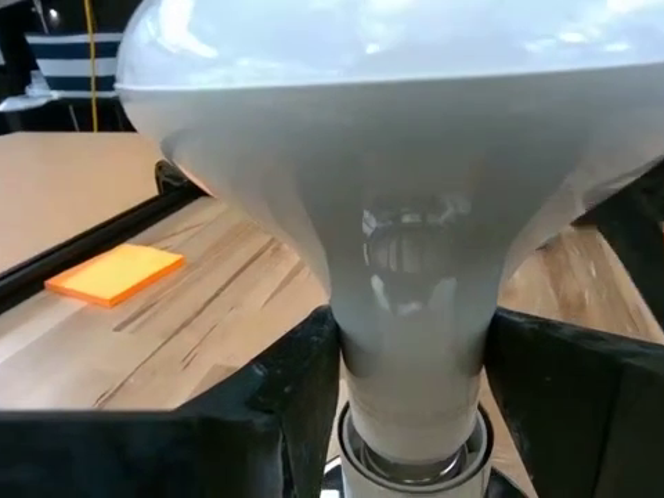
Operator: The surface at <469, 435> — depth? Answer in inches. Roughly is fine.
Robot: 4 inches
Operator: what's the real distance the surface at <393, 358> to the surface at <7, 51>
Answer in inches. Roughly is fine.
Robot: 161 inches
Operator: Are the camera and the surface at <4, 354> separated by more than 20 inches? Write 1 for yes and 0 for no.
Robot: 0
